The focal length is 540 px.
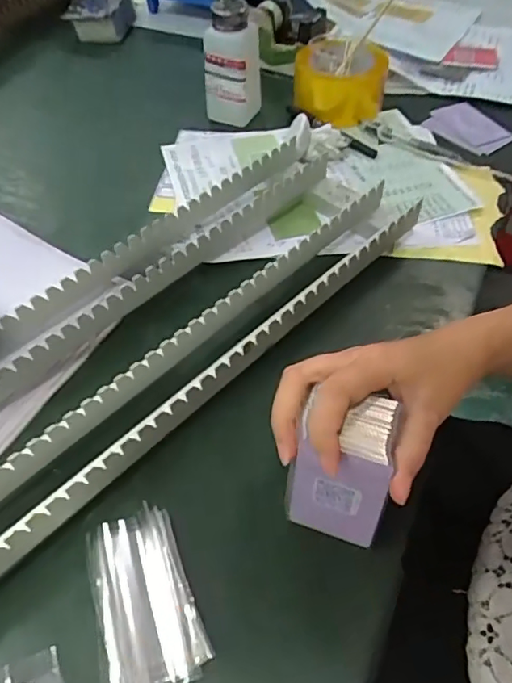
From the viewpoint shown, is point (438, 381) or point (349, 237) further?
point (349, 237)

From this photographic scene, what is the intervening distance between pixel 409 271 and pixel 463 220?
0.293ft

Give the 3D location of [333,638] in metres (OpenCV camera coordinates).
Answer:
(0.046, 0.175, 0.321)

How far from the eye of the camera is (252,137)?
0.634 m

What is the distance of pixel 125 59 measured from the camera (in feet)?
2.645

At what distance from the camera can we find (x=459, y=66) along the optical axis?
0.714 metres

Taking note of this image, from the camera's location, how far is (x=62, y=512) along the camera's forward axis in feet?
1.110

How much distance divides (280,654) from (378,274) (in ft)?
1.060

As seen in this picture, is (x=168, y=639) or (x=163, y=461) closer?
(x=168, y=639)

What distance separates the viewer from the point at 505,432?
0.559m

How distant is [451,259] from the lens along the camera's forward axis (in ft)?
1.690

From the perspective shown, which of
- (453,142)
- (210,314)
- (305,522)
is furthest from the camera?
(453,142)

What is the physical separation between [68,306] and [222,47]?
336 millimetres

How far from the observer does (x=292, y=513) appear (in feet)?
1.166

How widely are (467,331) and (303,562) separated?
0.186 m

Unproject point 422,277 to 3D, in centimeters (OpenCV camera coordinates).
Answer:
(15.4, -5.9, 50.1)

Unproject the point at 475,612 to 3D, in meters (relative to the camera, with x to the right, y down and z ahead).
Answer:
(0.167, 0.206, 0.414)

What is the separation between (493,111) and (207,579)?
62.1 cm

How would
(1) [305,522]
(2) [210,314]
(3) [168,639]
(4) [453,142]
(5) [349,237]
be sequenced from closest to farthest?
1. (3) [168,639]
2. (1) [305,522]
3. (2) [210,314]
4. (5) [349,237]
5. (4) [453,142]

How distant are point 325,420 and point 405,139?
1.467 feet

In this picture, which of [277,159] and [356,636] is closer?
[356,636]

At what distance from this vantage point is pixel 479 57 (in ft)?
2.392

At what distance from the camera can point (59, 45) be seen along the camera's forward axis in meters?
0.740
